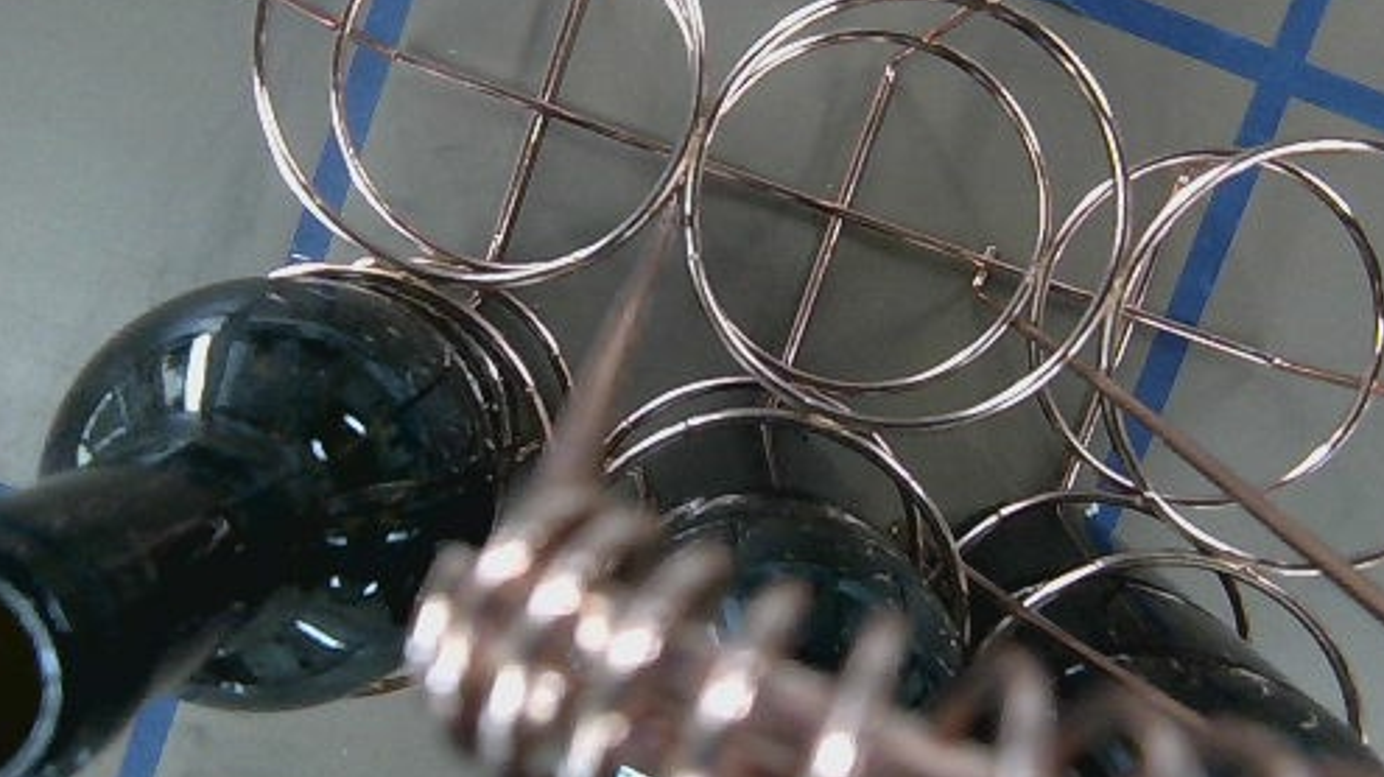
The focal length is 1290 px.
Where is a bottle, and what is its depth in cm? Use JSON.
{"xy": [261, 462], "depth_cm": 18.4}
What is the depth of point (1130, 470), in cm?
35.9
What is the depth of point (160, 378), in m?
0.201
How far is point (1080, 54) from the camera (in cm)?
35.5
